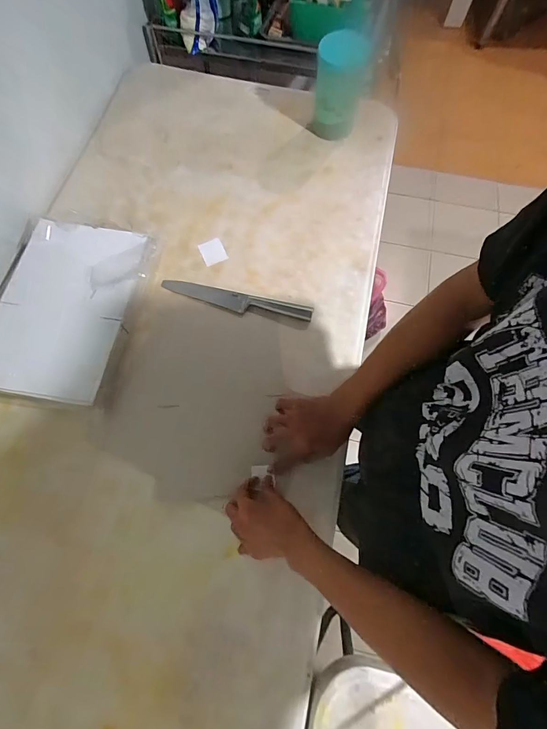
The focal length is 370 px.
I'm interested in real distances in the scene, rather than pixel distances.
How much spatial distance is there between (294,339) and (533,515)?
51.6 cm

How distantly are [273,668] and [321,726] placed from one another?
88 millimetres

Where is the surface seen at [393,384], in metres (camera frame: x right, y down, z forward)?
(0.176, 0.026, 0.552)

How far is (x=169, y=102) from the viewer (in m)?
0.854

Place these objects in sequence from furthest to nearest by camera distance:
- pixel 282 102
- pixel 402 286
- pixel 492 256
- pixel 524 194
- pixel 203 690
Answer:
pixel 524 194, pixel 402 286, pixel 282 102, pixel 203 690, pixel 492 256

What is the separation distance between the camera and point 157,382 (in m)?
0.681

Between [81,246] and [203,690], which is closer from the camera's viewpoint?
[203,690]

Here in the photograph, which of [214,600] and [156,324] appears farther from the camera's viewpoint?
[156,324]

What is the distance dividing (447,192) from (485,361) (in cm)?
175.5

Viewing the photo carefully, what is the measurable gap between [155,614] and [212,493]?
0.181m

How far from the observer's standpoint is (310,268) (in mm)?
767

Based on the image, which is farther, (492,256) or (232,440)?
(232,440)

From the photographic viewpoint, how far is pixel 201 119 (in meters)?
0.874

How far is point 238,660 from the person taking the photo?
1.881 ft

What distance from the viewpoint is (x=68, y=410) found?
661 mm

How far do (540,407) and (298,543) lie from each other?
365mm

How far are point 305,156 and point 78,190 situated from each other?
0.528 m

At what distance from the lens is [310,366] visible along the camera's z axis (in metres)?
0.700

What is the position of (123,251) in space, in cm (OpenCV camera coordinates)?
(-30.3, -23.1, 72.2)

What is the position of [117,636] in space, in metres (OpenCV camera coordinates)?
(-0.227, 0.390, 0.578)

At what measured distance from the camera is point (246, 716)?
0.554m

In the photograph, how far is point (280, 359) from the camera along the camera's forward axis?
0.704 m

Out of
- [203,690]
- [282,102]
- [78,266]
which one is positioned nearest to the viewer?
[203,690]
